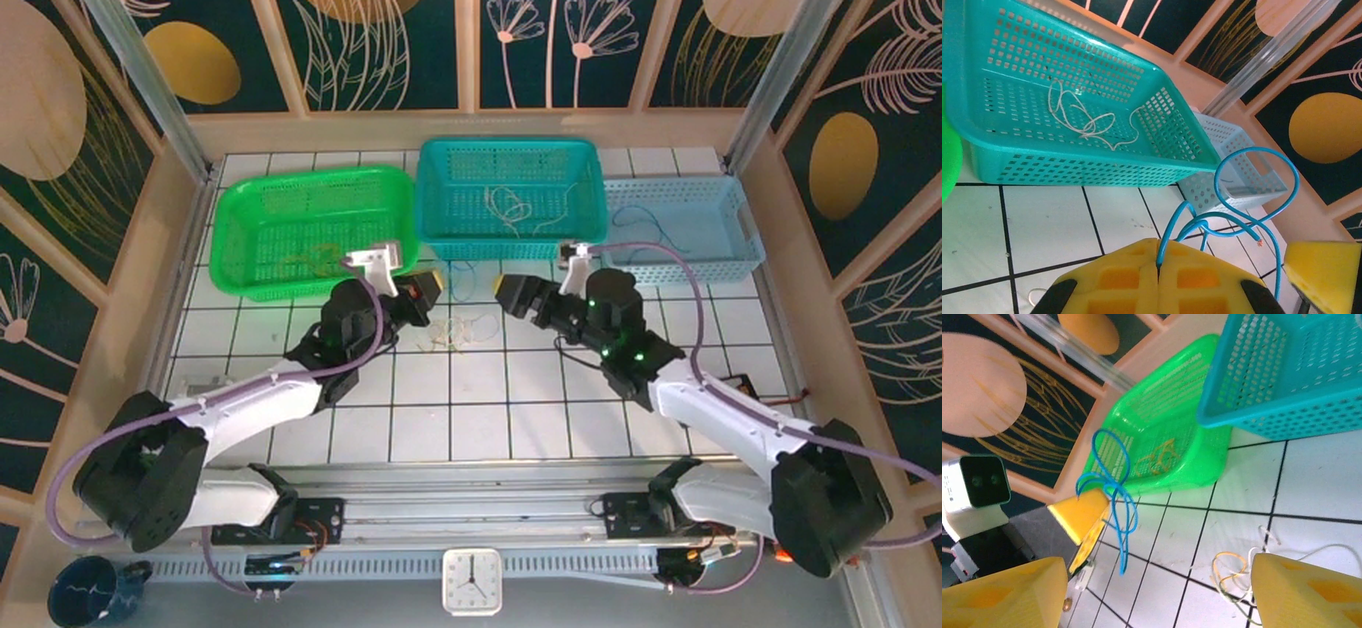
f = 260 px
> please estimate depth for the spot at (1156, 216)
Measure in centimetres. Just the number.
40.0
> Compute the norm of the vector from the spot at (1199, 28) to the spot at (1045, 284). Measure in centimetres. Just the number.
57.9
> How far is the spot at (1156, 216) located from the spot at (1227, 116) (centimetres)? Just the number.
54.3
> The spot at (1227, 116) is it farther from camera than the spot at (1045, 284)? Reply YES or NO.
YES.
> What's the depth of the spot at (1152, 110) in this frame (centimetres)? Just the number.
51.4
